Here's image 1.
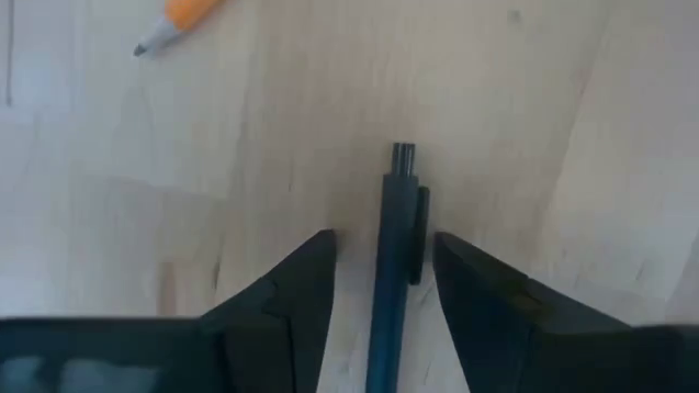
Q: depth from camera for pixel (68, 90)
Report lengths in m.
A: 0.095m
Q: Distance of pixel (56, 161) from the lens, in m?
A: 0.099m
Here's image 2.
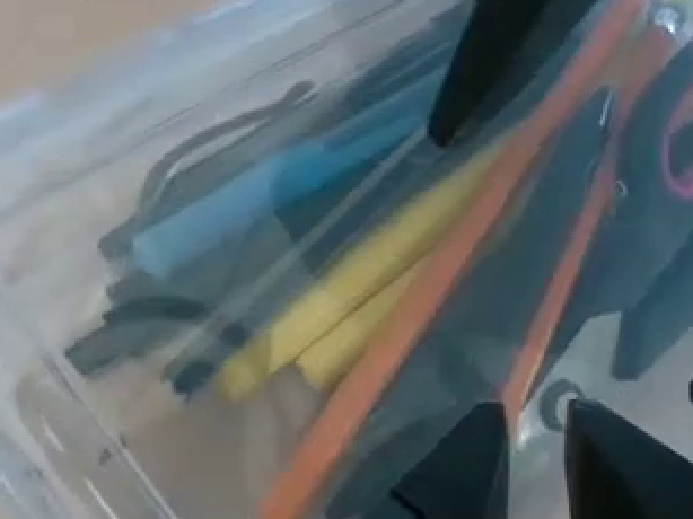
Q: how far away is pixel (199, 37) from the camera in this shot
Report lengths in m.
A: 0.147m
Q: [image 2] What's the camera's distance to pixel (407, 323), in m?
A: 0.143m
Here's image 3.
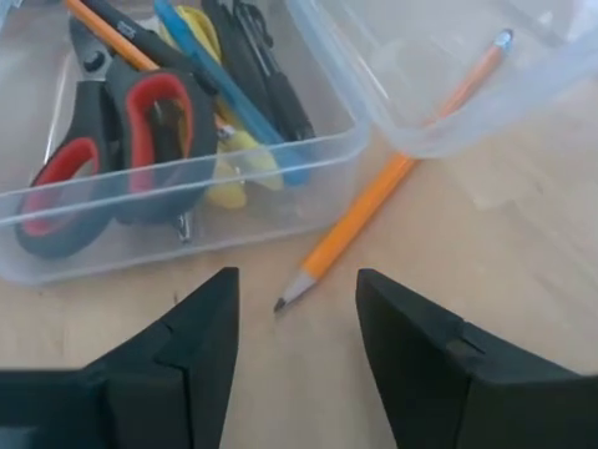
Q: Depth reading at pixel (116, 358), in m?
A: 0.059m
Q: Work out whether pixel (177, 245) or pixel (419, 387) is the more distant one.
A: pixel (177, 245)
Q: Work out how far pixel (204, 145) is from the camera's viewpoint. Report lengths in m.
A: 0.131m
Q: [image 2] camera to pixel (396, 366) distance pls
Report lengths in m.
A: 0.141m
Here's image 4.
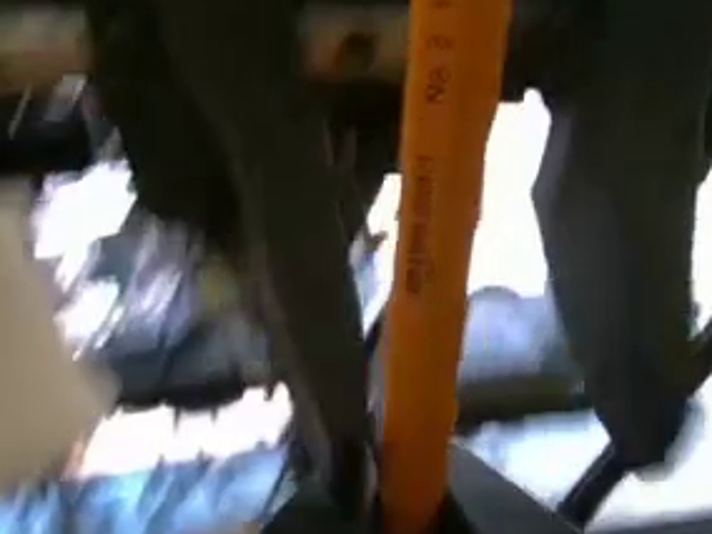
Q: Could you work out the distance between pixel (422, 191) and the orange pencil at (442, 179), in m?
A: 0.002m
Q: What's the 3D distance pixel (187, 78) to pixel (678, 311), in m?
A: 0.070m
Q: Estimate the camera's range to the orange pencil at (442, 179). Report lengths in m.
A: 0.073m
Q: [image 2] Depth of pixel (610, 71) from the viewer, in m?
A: 0.162m
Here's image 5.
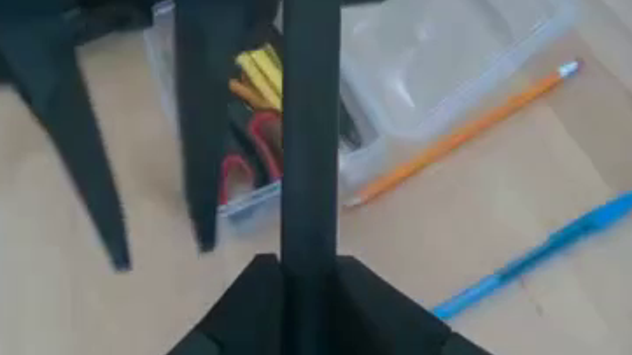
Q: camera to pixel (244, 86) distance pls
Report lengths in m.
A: 0.420m
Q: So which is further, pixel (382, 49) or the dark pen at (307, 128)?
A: pixel (382, 49)
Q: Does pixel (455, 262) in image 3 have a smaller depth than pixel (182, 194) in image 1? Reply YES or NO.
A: NO
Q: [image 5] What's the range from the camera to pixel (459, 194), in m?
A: 0.366m
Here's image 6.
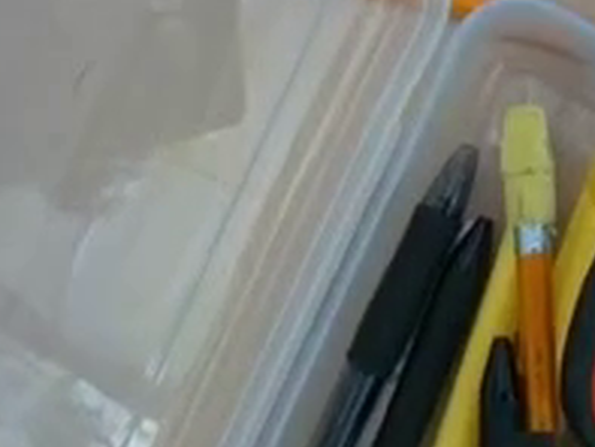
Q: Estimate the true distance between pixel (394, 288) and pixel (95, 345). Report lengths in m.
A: 0.071m
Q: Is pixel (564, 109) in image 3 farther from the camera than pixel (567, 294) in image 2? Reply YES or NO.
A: YES
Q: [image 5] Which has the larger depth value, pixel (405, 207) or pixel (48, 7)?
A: pixel (405, 207)
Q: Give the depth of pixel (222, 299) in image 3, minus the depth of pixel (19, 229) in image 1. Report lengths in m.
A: -0.021m
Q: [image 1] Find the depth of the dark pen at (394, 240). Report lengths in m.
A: 0.095m
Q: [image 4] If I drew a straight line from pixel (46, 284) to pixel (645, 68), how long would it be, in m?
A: 0.279m
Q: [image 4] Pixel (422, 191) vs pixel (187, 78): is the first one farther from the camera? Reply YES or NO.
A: NO
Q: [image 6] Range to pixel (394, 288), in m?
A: 0.221m
